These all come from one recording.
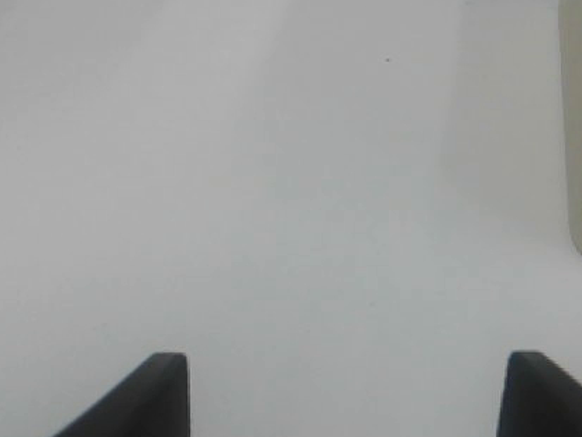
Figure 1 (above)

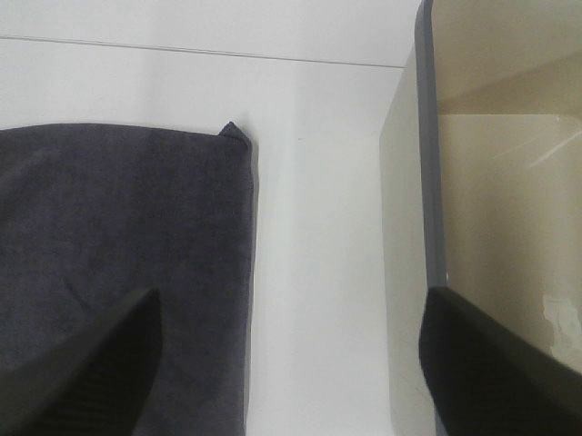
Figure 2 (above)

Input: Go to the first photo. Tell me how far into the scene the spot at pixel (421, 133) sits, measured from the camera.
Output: The image puts the spot at pixel (421, 133) at a depth of 52cm.
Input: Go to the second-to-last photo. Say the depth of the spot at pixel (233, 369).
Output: The spot at pixel (233, 369) lies at roughly 40cm from the camera.
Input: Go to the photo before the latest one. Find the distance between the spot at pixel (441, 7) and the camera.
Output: The estimated depth of the spot at pixel (441, 7) from the camera is 62cm.
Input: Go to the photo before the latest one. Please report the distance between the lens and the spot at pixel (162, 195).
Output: The camera sees the spot at pixel (162, 195) at a depth of 49cm.
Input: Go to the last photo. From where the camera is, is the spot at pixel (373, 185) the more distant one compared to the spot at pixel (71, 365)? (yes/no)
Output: yes
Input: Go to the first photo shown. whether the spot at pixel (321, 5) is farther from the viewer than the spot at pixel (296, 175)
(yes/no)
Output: yes
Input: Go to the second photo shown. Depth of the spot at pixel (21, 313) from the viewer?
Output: Judging by eye, the spot at pixel (21, 313) is 38cm from the camera.
